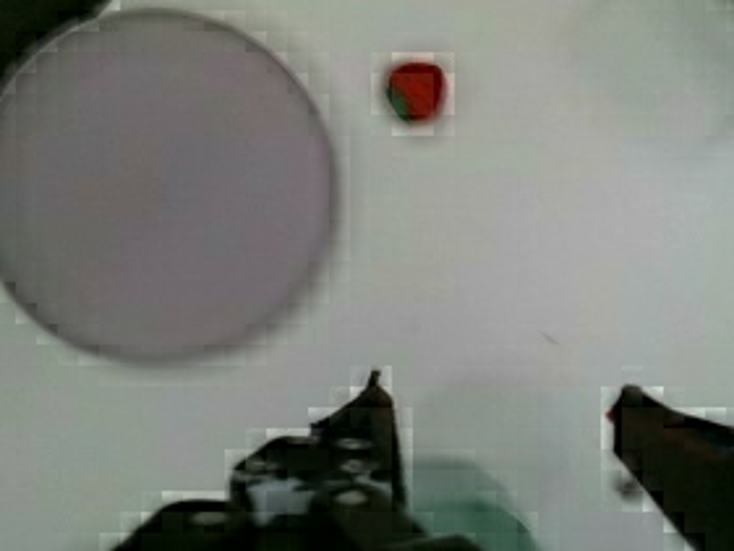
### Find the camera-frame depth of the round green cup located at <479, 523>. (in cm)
roughly 54.9 cm

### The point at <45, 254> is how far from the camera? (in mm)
roughly 530 mm

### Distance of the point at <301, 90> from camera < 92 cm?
yes

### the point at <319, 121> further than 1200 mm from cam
no

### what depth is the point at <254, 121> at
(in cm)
roughly 54.1 cm

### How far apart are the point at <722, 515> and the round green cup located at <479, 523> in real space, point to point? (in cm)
roughly 43.2 cm

